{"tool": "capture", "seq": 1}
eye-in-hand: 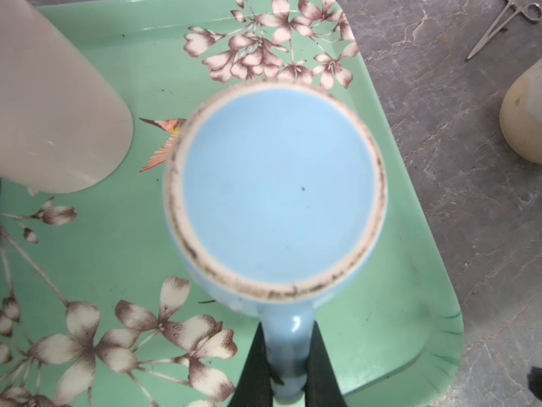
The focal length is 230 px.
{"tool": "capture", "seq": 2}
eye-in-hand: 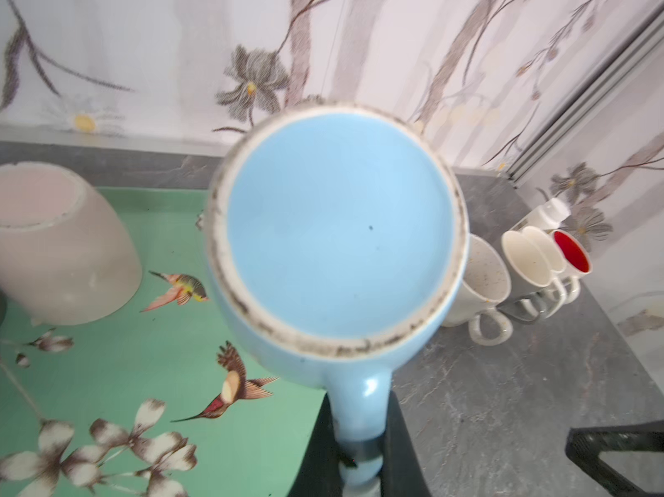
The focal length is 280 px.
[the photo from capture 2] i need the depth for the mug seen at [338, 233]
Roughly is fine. 6 centimetres.
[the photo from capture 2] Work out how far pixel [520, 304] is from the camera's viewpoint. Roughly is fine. 44 centimetres.
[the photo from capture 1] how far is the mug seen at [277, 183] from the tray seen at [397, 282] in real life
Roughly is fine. 14 centimetres.
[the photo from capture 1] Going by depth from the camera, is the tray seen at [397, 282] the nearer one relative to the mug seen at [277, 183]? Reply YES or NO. NO.
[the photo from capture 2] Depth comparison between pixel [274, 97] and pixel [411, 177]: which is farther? Pixel [274, 97].
